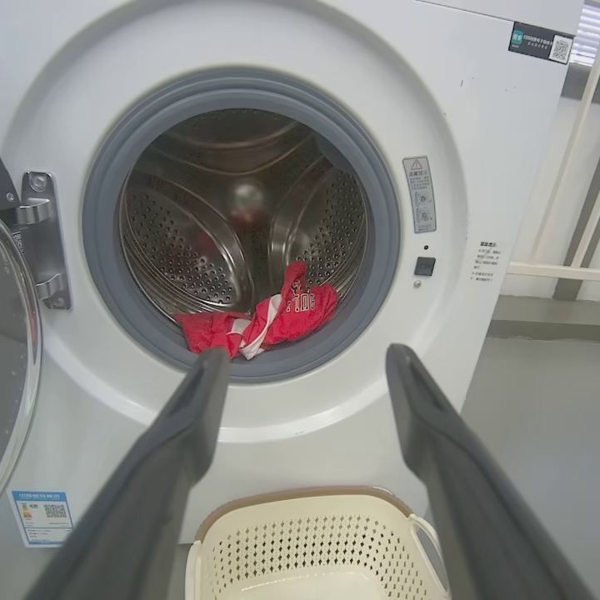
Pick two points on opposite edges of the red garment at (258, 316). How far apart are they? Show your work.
Physical size ≈ 20.6 cm
Edges: (189, 348), (330, 285)
Size in pixels = sqrt((330 - 189)^2 + (348 - 285)^2) = 154 px
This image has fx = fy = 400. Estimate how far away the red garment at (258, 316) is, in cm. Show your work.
Depth = focal length * physical size / size in pixels = 400 * 20.6 / 154 = 53.5 cm
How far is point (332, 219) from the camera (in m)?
0.787
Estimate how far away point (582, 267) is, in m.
1.520
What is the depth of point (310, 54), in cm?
36.6
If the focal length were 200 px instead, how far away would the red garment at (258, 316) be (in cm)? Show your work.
Depth = focal length * physical size / size in pixels = 200 * 20.6 / 154 = 26.8 cm
